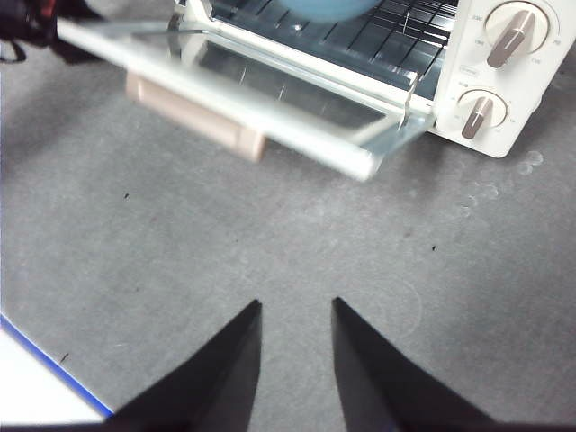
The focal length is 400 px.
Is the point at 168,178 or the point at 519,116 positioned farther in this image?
the point at 168,178

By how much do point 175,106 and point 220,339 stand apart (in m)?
0.236

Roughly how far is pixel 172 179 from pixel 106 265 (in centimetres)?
10.4

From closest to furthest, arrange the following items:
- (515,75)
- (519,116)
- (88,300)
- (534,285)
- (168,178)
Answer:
(515,75) < (519,116) < (534,285) < (88,300) < (168,178)

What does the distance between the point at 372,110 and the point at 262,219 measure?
153mm

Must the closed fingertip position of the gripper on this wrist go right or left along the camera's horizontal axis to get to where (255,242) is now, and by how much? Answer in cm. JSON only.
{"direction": "left", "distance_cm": 3.8}

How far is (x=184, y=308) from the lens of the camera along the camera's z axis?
35.7 centimetres

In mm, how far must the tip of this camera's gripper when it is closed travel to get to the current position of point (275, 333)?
226

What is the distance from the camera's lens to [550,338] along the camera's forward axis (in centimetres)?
31.3

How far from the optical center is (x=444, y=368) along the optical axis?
1.026 feet

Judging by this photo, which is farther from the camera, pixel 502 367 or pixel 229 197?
pixel 229 197

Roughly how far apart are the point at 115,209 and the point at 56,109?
0.171 metres

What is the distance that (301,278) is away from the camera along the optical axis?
35.6 centimetres

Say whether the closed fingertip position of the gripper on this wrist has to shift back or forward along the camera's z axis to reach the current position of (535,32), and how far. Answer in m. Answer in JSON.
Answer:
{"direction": "forward", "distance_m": 0.119}

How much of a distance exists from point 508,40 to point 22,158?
48.1 cm

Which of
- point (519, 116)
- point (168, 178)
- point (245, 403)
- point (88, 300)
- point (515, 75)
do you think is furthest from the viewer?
point (168, 178)

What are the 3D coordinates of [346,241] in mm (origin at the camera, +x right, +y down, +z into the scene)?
(47, 24, 367)

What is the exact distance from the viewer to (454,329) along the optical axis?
1.062 ft

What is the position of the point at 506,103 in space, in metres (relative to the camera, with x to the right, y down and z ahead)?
(0.156, -0.083, 0.301)

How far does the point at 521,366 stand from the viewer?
0.307 meters

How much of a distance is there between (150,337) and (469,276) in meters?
0.274

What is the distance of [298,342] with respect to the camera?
13.11 inches

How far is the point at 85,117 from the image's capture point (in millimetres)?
469

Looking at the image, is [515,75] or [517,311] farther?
[517,311]

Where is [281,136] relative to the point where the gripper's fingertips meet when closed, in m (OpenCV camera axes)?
(-0.010, -0.080, 0.136)

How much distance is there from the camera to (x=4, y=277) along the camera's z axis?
0.391 m

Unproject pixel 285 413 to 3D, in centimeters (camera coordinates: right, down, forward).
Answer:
(-0.7, 15.2, 31.1)
